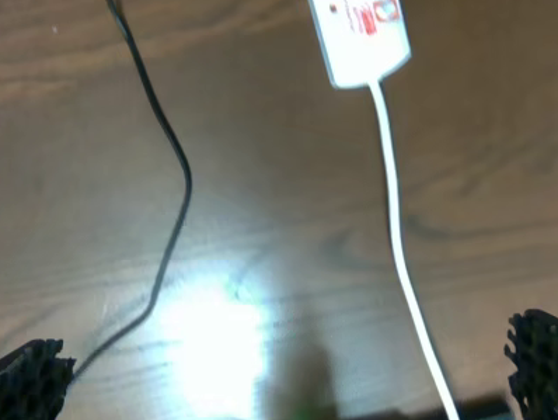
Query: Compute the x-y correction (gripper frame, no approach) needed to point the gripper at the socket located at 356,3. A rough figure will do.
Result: right by 6 centimeters and up by 6 centimeters
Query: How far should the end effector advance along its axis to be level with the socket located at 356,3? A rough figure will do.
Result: 30 centimeters
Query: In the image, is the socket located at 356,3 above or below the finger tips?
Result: above
